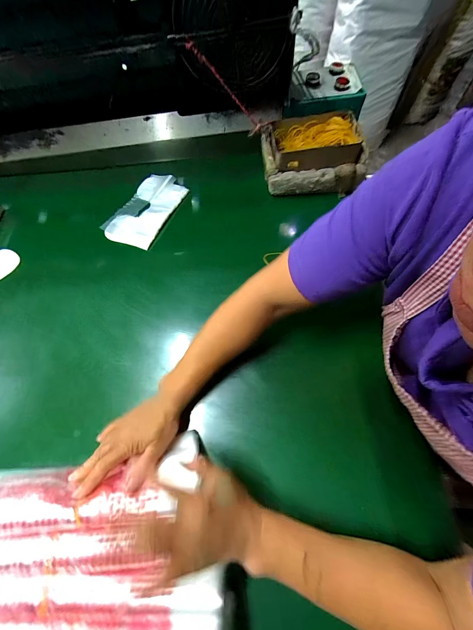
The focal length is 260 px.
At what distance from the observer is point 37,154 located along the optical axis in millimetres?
597

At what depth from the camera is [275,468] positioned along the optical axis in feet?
1.22

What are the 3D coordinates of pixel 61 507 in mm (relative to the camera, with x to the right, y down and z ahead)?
(-203, 225, 301)

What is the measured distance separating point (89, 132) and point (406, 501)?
87.2 cm

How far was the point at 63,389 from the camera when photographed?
1.417ft

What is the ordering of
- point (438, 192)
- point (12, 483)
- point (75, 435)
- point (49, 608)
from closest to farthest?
point (438, 192), point (49, 608), point (12, 483), point (75, 435)

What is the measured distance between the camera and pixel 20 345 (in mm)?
468

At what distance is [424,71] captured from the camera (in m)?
1.37

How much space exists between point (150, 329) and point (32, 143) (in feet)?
1.70

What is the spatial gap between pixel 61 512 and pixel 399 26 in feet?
5.90

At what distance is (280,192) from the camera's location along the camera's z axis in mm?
541

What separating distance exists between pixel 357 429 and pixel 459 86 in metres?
1.81

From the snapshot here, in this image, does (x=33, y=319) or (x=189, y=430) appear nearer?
(x=189, y=430)

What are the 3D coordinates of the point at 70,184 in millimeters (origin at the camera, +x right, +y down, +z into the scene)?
(-418, -327, 650)

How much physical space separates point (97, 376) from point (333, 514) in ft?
1.32

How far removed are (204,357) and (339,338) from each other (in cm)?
23.2

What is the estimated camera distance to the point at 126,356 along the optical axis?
0.45 meters

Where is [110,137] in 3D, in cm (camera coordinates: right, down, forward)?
(-28.4, -39.9, 58.3)

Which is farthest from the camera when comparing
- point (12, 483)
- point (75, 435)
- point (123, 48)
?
point (123, 48)

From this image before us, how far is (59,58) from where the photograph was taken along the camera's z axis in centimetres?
47.6

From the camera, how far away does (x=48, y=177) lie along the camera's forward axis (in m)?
0.64

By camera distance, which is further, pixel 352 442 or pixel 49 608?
pixel 352 442

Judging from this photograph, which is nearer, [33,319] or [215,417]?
[215,417]
